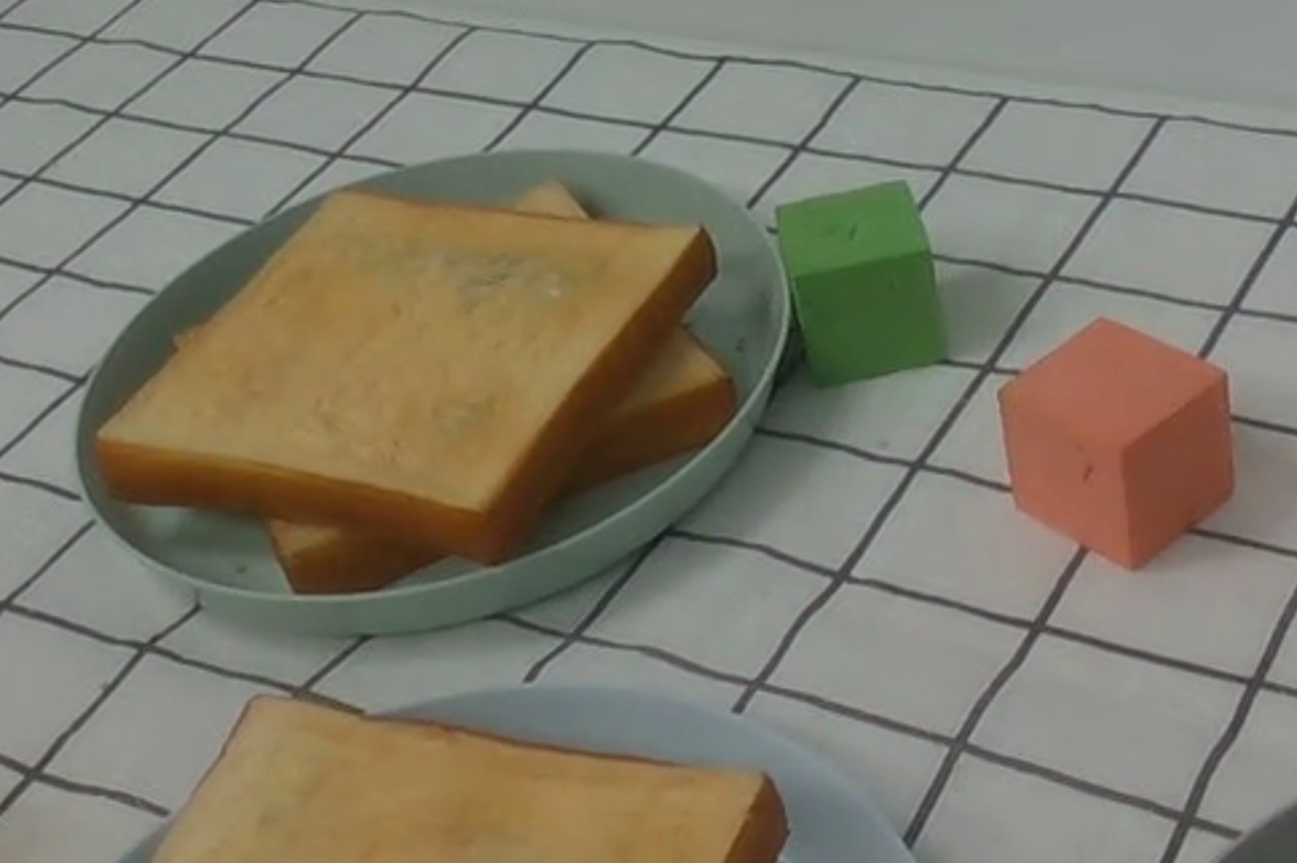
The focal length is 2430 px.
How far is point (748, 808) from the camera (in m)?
0.426
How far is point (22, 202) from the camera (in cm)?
77.1
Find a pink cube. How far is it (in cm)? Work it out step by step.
Location: (1121, 403)
Endpoints: (1025, 508), (1217, 371)
Span in pixels = √((1217 - 1025)² + (508 - 371)²) = 236 px
Physical span ≈ 5.3 cm
Distance = focal length · physical span / span in pixels = 2430 · 5.3 / 236 = 54.6 cm
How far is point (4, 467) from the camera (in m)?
0.651
